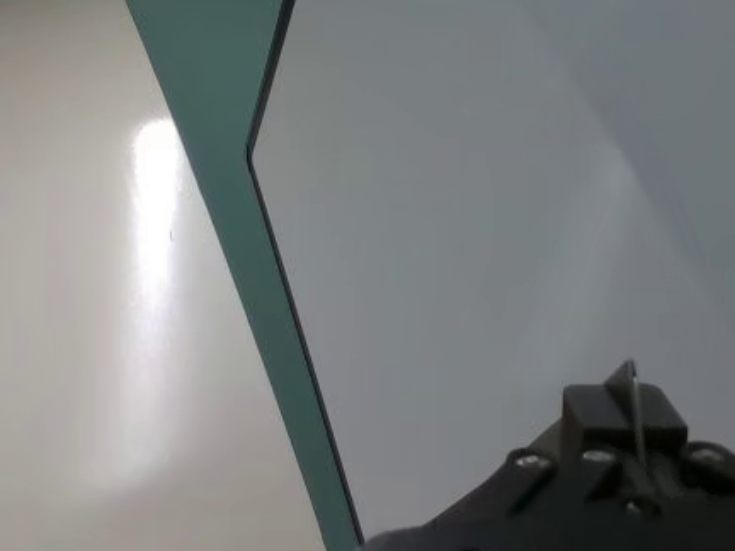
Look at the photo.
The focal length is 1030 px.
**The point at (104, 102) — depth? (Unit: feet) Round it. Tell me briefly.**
Maybe 5 feet.

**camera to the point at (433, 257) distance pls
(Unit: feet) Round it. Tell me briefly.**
It's about 2 feet away.

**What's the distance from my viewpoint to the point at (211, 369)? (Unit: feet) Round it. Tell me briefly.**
Maybe 4 feet.

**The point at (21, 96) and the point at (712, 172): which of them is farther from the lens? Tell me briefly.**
the point at (21, 96)

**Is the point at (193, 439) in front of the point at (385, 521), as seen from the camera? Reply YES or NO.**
NO

